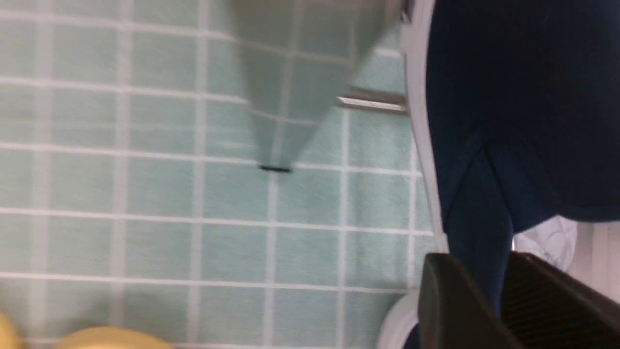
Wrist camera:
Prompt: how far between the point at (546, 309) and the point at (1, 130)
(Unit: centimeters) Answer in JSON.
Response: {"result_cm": 31}

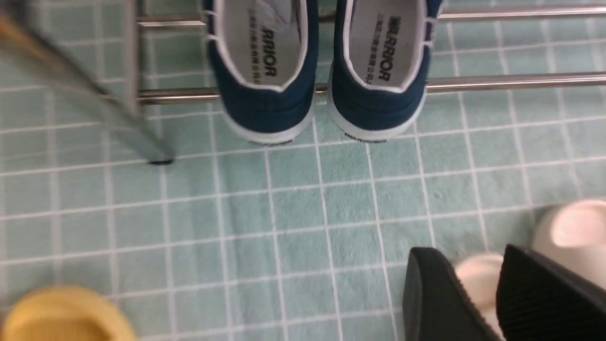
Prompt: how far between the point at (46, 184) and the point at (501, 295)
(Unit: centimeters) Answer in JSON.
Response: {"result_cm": 40}

